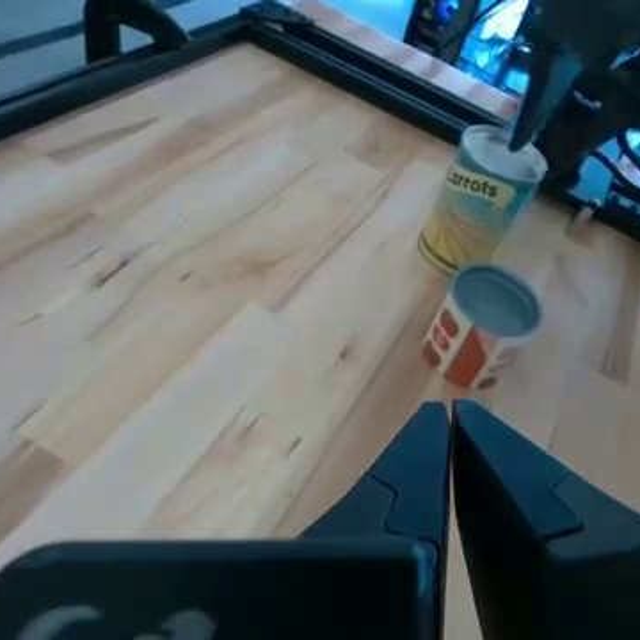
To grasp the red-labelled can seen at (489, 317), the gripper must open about 56 mm.
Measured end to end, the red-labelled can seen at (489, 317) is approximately 83 mm.
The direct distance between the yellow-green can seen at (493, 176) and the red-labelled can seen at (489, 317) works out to 106 mm.
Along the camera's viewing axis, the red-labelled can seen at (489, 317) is 360 mm out.
